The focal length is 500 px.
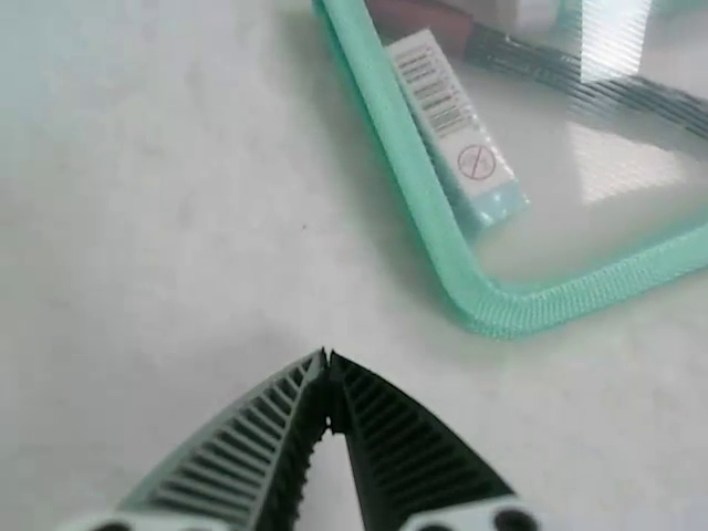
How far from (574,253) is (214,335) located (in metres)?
0.139

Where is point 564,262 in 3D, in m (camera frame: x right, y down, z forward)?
(0.081, -0.002, 0.193)

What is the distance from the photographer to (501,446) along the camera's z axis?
6.83 inches

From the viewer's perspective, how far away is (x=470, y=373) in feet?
0.590

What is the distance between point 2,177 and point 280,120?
0.104 m

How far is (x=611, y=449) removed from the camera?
0.574ft

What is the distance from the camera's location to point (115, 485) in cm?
16.4

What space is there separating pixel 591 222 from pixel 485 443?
3.72 inches

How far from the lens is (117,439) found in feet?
0.549

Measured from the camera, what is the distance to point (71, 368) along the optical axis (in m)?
0.172

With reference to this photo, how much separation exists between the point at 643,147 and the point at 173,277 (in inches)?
7.53

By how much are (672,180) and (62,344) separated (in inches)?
9.37

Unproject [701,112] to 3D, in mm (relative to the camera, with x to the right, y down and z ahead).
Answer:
(144, -64, 207)

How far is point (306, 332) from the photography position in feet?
0.588

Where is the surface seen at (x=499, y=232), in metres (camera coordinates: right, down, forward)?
(0.057, -0.013, 0.195)

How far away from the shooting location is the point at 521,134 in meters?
0.204

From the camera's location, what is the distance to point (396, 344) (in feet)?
0.591

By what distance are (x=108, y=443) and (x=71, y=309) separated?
48mm
